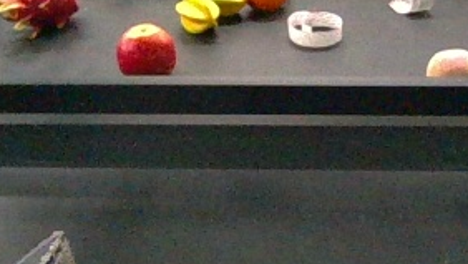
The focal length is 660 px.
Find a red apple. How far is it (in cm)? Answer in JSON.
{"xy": [145, 47], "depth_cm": 102.5}
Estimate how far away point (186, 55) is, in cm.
112.5
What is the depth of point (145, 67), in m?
1.031
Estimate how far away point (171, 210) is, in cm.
78.4
